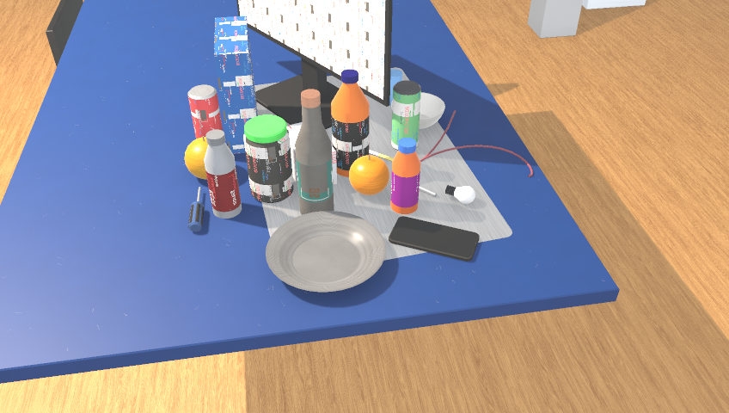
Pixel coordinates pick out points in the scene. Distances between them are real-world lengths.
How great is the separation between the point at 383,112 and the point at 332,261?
484 mm

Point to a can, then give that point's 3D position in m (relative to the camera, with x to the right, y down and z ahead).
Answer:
(205, 109), at (-0.297, -0.180, 1.237)

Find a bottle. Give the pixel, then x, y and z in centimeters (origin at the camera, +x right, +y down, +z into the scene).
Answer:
(350, 122), at (-2.5, -14.9, 117.9)

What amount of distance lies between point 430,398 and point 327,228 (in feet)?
3.021

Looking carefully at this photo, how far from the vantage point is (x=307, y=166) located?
42.71 inches

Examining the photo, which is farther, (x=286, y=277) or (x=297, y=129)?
(x=297, y=129)

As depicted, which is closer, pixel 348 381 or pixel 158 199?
pixel 158 199

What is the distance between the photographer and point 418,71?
62.51 inches

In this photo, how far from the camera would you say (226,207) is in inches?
45.05

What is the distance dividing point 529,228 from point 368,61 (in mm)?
422

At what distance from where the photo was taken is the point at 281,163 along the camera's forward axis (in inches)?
45.00

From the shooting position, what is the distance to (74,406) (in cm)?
183.7

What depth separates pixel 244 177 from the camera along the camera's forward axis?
1.253 metres

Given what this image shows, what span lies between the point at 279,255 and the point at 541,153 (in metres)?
1.976

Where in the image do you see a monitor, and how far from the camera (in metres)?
(324, 48), 1.327 metres

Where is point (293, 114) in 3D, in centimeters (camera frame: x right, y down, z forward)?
(-15.1, -19.4, 141.2)

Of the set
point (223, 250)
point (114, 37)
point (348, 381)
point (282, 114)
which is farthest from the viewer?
point (348, 381)

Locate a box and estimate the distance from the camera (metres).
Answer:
(235, 77), 1.214 metres

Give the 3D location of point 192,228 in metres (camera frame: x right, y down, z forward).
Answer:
(-0.290, 0.037, 1.121)

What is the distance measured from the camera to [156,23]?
5.930 ft

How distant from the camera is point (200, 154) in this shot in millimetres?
1199
